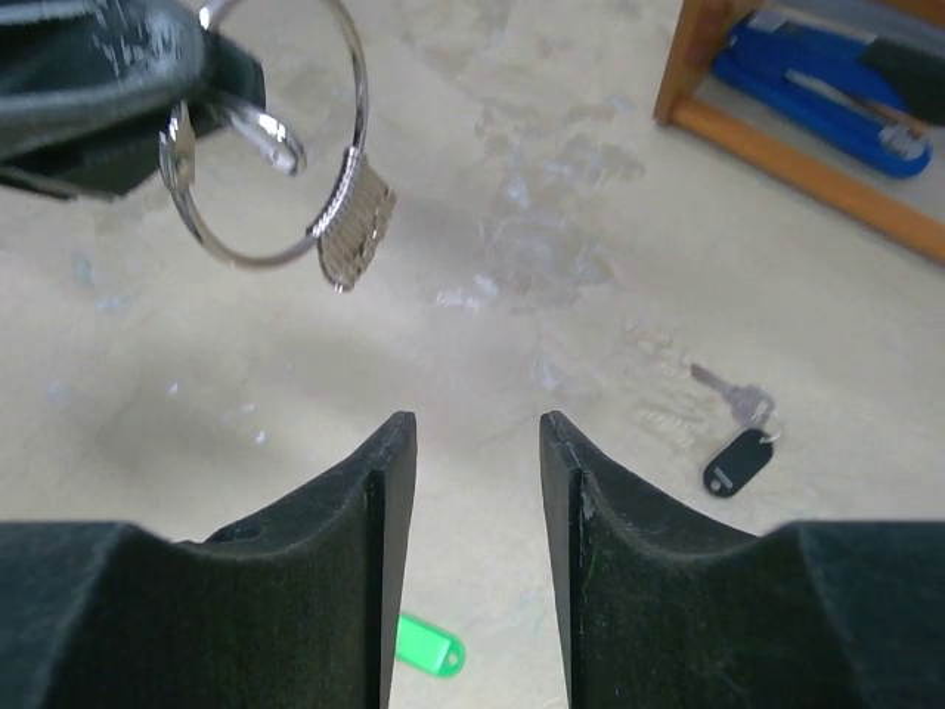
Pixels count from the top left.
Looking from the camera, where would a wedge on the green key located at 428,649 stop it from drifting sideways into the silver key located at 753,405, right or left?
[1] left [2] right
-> 2
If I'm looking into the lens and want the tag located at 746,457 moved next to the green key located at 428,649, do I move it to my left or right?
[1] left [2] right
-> 2
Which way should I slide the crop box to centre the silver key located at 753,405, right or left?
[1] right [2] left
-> 1
